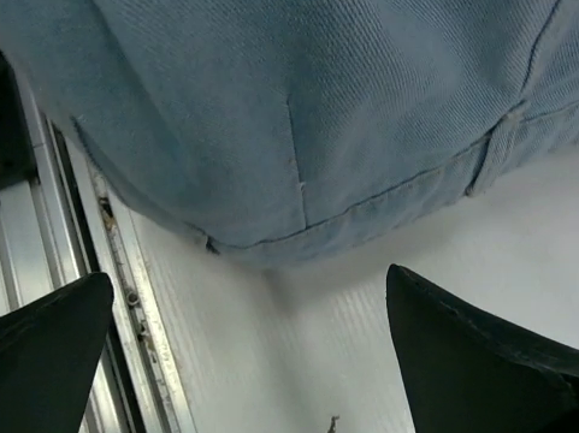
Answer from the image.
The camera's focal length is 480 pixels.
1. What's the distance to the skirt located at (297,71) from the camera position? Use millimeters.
Looks like 126 millimeters.
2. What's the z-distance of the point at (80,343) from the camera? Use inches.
The camera is 4.7 inches from the point at (80,343).
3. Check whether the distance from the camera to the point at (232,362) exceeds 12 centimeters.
yes
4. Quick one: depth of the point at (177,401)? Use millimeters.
261 millimeters.
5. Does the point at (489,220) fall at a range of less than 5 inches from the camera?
no
